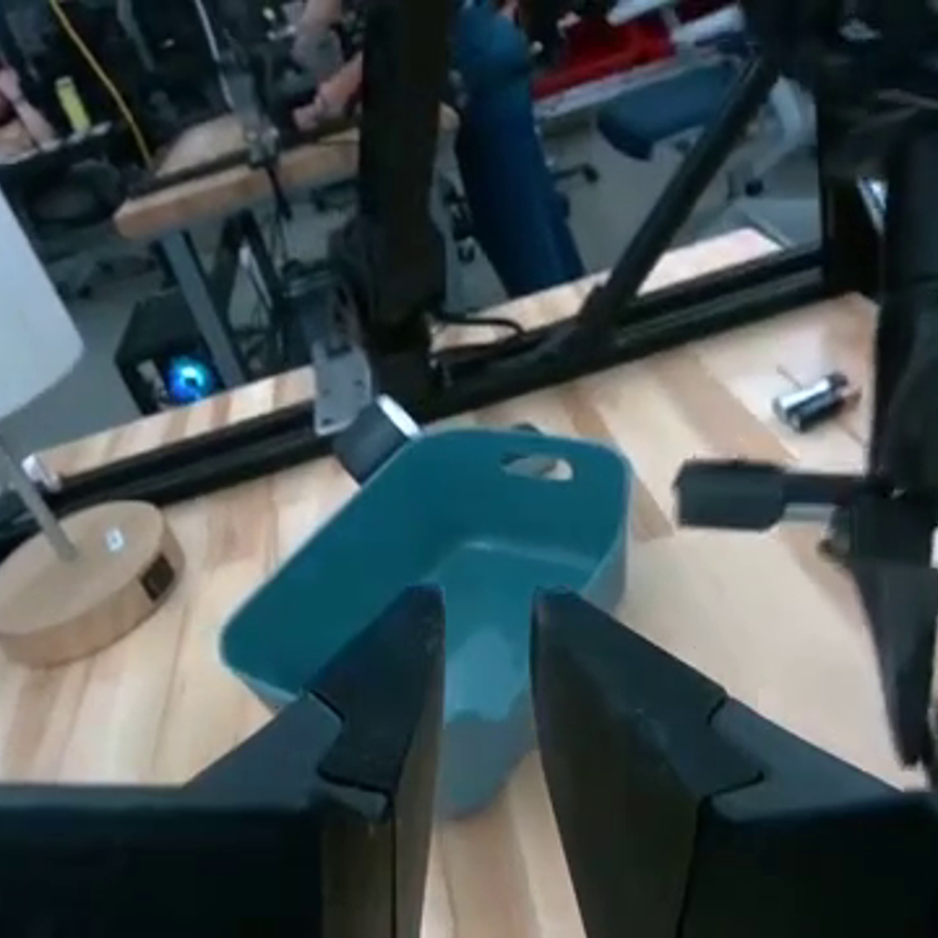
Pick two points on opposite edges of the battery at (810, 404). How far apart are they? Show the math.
Actual size ≈ 5.0 cm
Edge pixels: (779, 420), (848, 385)
Size in pixels = √((848 - 779)² + (420 - 385)²) = 77 px
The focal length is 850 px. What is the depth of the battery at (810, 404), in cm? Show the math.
Distance from the camera = focal length × actual size / size in pixels = 850 × 5.0 / 77 = 55.2 cm
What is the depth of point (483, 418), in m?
0.660
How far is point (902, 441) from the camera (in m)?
0.249
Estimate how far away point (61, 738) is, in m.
0.495
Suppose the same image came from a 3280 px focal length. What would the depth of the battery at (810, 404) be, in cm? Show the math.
Distance from the camera = focal length × actual size / size in pixels = 3280 × 5.0 / 77 = 213.0 cm
